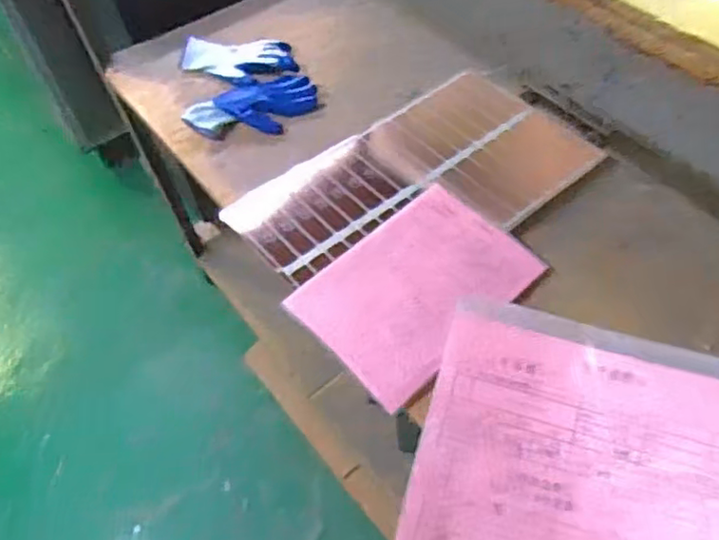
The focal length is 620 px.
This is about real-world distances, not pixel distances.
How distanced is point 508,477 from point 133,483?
1348 mm

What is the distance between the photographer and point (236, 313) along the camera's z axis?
1.686 meters

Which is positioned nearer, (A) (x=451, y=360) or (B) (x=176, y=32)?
(A) (x=451, y=360)

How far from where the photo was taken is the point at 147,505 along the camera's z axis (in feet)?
4.827

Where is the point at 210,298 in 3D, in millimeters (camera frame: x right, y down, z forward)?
(-418, 79, 1777)

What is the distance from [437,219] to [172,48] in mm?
710

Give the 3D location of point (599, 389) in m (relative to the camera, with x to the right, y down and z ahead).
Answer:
(0.149, 0.074, 0.376)

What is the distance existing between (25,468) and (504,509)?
1529 mm

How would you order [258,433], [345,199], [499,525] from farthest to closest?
[258,433], [345,199], [499,525]

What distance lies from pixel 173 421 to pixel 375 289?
38.49 inches

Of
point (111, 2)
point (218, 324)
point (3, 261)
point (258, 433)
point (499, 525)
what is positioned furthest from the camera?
point (3, 261)

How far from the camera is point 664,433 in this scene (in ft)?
1.180

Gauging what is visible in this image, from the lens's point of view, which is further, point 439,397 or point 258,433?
point 258,433

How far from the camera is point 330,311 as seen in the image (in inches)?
32.66

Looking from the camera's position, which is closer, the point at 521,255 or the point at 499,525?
the point at 499,525

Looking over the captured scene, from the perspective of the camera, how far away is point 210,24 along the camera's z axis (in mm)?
1296

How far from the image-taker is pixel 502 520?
37.3 centimetres

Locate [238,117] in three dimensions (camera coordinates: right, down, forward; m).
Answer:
(-0.205, -0.261, 1.075)

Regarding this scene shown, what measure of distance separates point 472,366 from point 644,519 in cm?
13.1

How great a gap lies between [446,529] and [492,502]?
1.26 inches

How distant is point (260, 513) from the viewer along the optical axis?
1.440 m

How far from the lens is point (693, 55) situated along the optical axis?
0.678ft

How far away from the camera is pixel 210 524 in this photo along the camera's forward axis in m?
1.439
